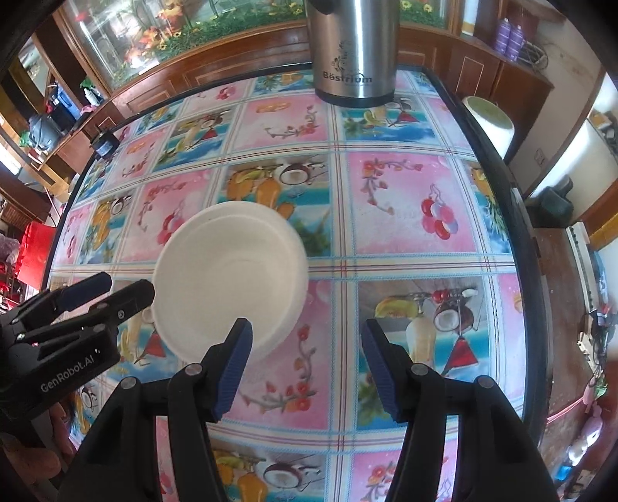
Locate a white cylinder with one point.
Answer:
(489, 120)

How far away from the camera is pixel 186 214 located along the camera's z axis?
24.5 centimetres

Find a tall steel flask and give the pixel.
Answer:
[355,50]

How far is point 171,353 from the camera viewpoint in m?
0.19

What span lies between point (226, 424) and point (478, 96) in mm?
1424

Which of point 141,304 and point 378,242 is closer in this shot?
point 141,304

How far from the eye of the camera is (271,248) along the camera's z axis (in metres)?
0.19

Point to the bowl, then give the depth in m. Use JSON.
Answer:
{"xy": [228, 267], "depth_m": 0.208}

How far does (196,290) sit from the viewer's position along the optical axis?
0.635 ft

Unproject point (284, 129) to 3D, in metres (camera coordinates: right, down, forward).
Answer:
(-0.029, -0.172, 0.275)

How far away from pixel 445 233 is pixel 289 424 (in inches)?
8.53

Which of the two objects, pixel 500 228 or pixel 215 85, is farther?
pixel 215 85

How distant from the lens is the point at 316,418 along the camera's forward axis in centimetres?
15.8

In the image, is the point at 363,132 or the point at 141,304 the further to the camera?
the point at 363,132

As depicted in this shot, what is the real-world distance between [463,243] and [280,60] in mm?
1087

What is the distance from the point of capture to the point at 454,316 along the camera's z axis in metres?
0.17

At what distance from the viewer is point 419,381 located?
0.224 ft

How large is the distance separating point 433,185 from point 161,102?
576mm

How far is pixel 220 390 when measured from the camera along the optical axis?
0.07m

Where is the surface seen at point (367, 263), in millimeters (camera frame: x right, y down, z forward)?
(51, 2, 197)
